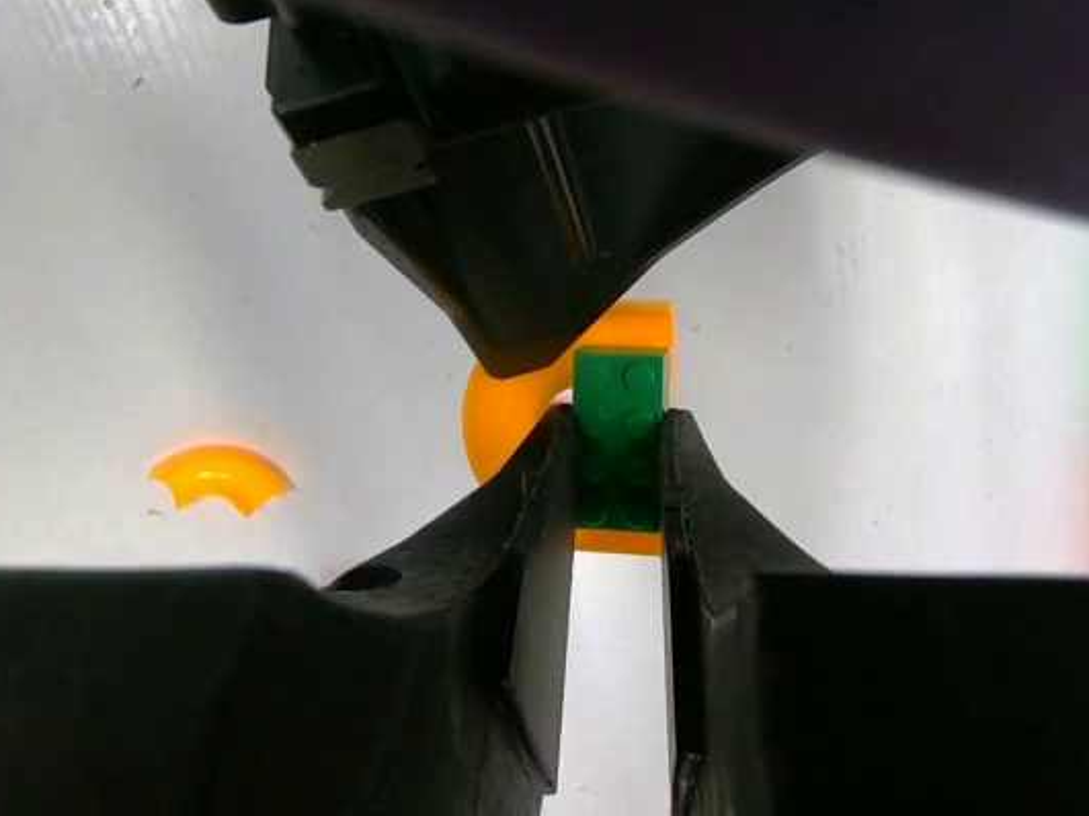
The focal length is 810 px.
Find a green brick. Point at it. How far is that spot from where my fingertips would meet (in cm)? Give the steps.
Where the fingertips would meet: at (619, 420), depth ≈ 14.9 cm
Green brick: at (620, 386), depth ≈ 14.2 cm
Forward = object depth − fingertip depth = 14.2 − 14.9 = -0.7 cm
Right of the fingertips ≈ 0.0 cm
Down from the fingertips ≈ -0.7 cm
Straight-line distance = √(forward² + right² + down²) = √((-0.7)² + 0.0² + (-0.7)²) = 1.0 cm
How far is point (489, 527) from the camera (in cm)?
8.8
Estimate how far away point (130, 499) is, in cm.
28.1
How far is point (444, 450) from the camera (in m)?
0.31
